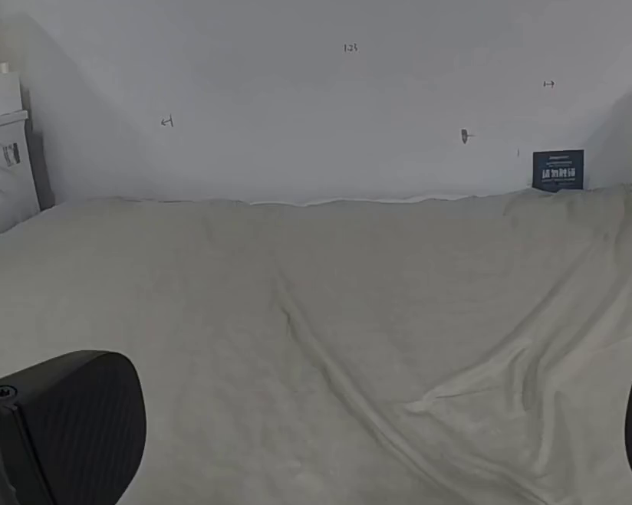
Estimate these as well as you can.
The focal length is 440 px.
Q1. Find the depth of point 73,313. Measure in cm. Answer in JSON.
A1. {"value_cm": 79.1}

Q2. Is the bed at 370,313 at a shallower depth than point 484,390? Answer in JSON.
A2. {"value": false}

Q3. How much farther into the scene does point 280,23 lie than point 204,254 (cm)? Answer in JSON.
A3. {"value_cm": 19.6}

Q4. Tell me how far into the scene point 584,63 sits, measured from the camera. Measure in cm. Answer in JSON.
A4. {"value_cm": 106.6}

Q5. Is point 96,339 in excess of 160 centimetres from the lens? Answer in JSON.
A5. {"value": false}

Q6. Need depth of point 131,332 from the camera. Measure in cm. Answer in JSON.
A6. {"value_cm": 73.6}

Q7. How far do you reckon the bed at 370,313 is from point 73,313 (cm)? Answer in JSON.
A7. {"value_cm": 57.0}

